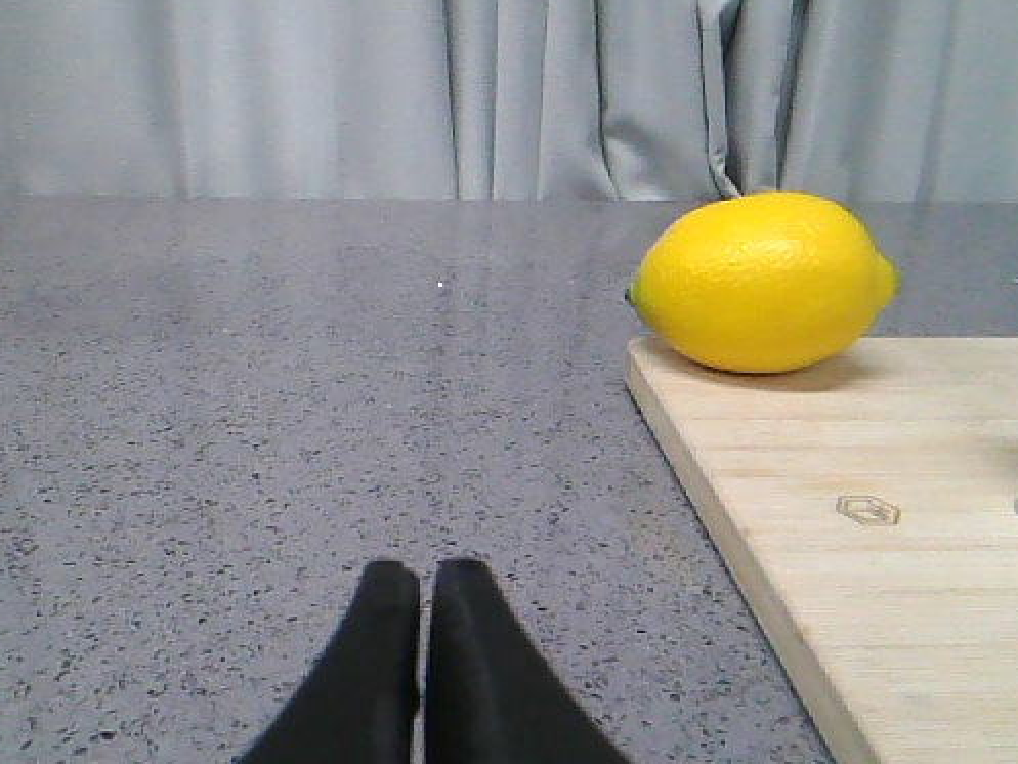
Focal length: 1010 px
Operator: Edge to edge, how wide is the yellow lemon?
Robot: 2.9 inches
Operator: Guess how far the yellow lemon is from the lens.
Robot: 13.7 inches
